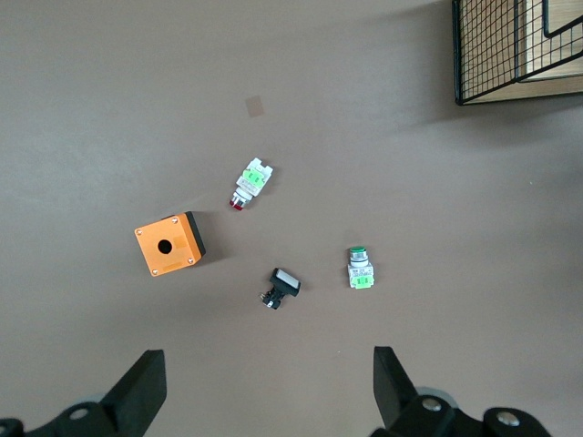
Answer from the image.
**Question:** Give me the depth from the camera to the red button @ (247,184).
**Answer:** Around 540 mm.

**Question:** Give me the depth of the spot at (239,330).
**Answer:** Around 606 mm.

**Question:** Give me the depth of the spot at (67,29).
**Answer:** Around 532 mm.

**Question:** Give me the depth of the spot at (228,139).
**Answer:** Around 555 mm.

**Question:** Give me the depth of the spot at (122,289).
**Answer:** Around 598 mm.

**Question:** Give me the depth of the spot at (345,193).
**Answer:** Around 565 mm.

